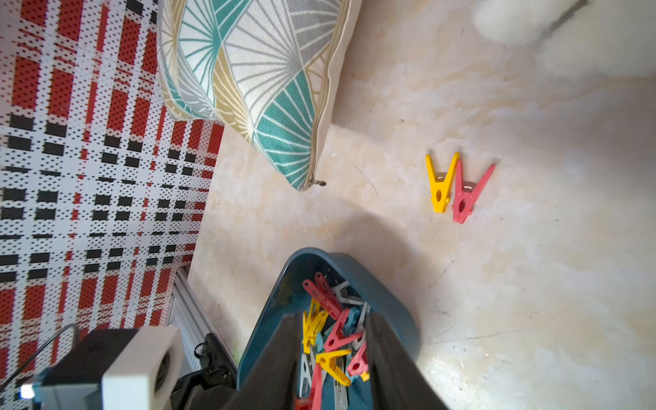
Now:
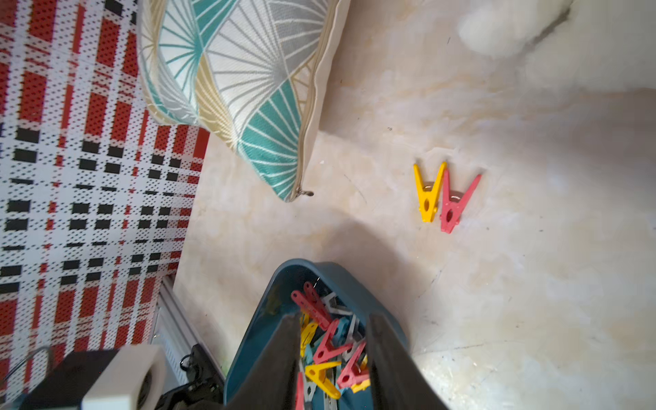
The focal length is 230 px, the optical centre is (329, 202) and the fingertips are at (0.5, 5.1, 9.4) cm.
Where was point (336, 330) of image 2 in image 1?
[346, 319]
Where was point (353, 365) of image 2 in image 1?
[363, 353]
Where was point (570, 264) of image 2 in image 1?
[586, 254]
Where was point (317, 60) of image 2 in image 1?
[331, 51]
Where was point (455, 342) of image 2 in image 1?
[467, 332]
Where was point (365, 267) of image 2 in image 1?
[375, 258]
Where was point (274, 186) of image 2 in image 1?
[288, 175]
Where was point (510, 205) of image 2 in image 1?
[524, 195]
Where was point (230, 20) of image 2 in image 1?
[247, 13]
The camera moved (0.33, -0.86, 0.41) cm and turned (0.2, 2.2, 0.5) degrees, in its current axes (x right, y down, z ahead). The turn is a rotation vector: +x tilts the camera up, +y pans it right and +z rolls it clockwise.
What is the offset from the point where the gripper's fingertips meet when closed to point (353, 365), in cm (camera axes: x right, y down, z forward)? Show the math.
Same point in image 1: (363, 353)
Lens distortion: small, but non-square pixels can throw off triangulation
Depth by eye ≈ 23.7 cm
Right of the camera ≈ 2.5 cm
Down from the camera ≈ 15.7 cm
From the fingertips = (right, down, depth) - fingertips = (2.5, 15.7, 23.7) - (0.5, 5.1, 9.4) = (2.0, 10.6, 14.3) cm
Would closing now pinch that exact spot? no
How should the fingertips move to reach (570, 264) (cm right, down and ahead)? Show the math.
Same point in image 1: (586, 254)
Lens distortion: small
With the camera's turn undone = (586, 254) rotated by (-0.2, -2.2, -0.5) degrees = (568, 251)
Disparity in y = 251 - 264 = -13 px
Pixels from centre = 251 - 202 = 49 px
Depth = (focal length × move down - pixels from centre × move ahead) / disparity = (230 × (-0.86) - 49 × 0.41) / (-13) = (-197.8 - 20.09) / (-13) = -217.89 / (-13) = 16.8 cm
Right of the camera ≈ 17.7 cm
Down from the camera ≈ 4.3 cm
From the fingertips = (right, down, depth) - fingertips = (17.7, 4.3, 16.8) - (0.5, 5.1, 9.4) = (17.2, -0.8, 7.4) cm
Would closing now pinch that exact spot? no
